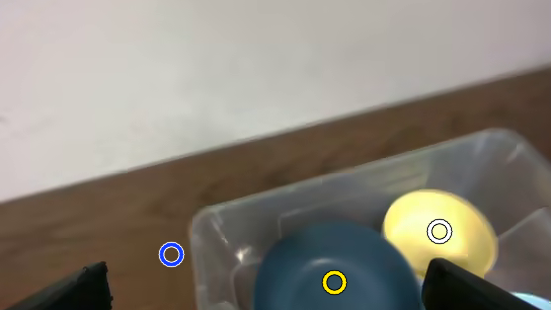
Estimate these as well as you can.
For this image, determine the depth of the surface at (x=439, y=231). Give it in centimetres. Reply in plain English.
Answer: The camera is 41.1 centimeters from the surface at (x=439, y=231).
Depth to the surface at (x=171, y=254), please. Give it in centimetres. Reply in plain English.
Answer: Estimated at 48.3 centimeters.
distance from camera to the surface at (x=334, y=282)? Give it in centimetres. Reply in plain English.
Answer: Somewhere near 38.5 centimeters.
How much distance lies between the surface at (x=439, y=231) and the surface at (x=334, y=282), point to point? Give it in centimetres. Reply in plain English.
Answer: Roughly 14.6 centimeters.
